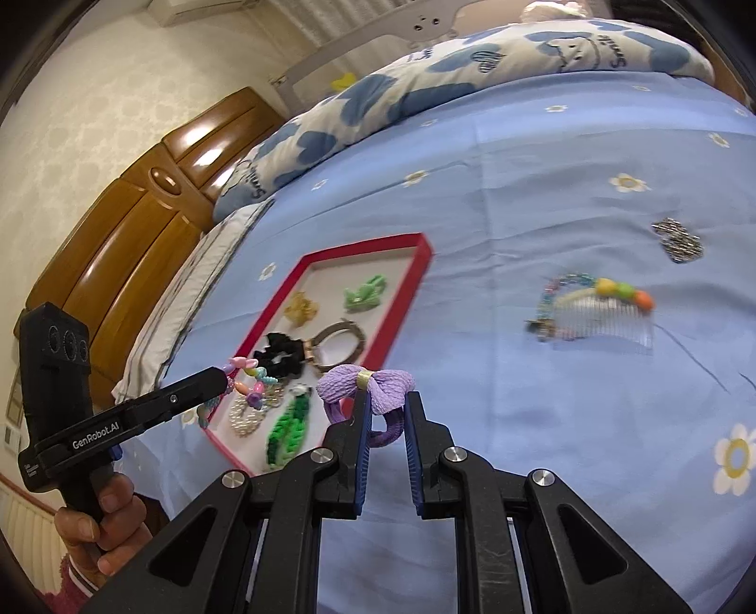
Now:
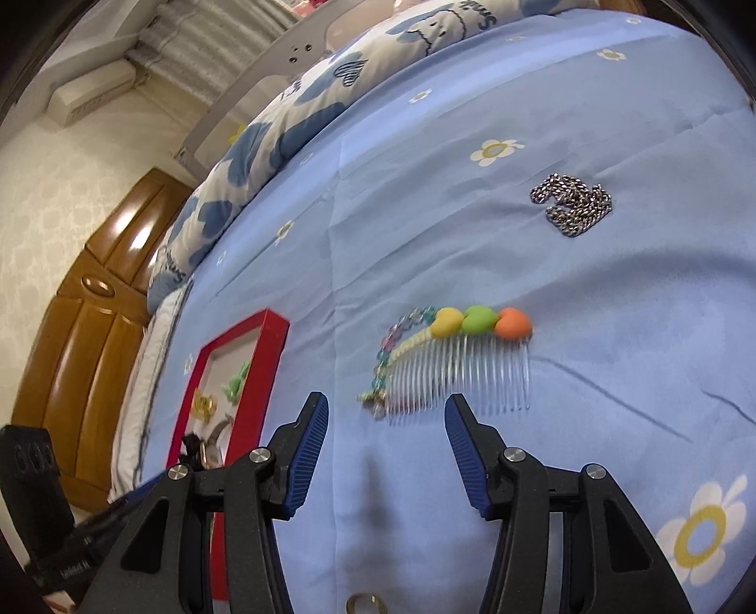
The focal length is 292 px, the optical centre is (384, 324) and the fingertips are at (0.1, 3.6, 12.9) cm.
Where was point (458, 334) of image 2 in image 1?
[611, 297]
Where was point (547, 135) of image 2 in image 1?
[667, 188]
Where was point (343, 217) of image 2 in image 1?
[498, 185]
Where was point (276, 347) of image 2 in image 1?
[422, 269]
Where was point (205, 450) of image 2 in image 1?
[308, 349]
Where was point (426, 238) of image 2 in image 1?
[575, 226]
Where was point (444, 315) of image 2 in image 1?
[605, 282]
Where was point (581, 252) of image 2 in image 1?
[682, 273]
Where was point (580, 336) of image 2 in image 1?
[679, 320]
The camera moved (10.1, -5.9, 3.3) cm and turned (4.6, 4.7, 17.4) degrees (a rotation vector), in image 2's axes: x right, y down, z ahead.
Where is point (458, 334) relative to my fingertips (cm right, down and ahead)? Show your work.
Same point in image 1: (611, 297)
Lens distortion: too large to triangulate
Estimated depth ≈ 15.2 cm
Right of the camera = (x - centre x) · depth / focal length = (458 - 384) · 15.2 / 292 = 3.9 cm
Down from the camera = (y - centre y) · depth / focal length = (334 - 324) · 15.2 / 292 = 0.5 cm
Offset = (right, down, depth) - fingertips = (3.9, 0.5, 15.2) - (0.1, 3.6, 12.9) = (3.8, -3.1, 2.3) cm
Between the fingers? no
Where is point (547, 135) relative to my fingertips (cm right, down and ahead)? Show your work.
Same point in image 1: (667, 188)
Lens distortion: too large to triangulate
Estimated depth ≈ 18.1 cm
Right of the camera ≈ 14.0 cm
Down from the camera ≈ -16.2 cm
Offset = (right, down, depth) - fingertips = (14.0, -16.2, 18.1) - (0.1, 3.6, 12.9) = (13.9, -19.8, 5.2) cm
Between the fingers? no
